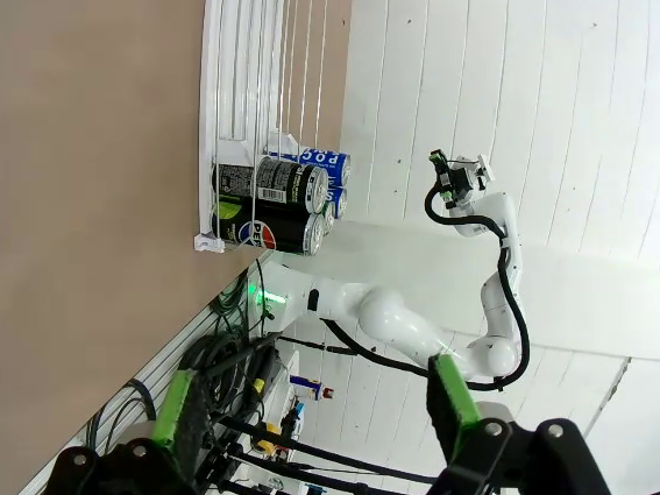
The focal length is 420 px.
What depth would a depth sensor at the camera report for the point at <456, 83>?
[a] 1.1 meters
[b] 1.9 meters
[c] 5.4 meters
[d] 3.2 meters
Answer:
[b] 1.9 meters
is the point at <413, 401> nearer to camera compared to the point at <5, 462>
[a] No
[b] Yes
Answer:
[a] No
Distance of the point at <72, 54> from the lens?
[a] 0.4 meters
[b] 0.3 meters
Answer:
[b] 0.3 meters
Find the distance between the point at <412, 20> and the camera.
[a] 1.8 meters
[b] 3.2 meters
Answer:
[a] 1.8 meters
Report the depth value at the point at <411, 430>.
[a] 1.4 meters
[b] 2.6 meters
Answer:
[b] 2.6 meters
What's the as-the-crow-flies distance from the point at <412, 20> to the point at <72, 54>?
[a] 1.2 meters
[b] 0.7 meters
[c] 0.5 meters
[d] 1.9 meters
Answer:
[d] 1.9 meters
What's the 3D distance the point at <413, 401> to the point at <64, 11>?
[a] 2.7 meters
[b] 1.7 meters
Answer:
[a] 2.7 meters
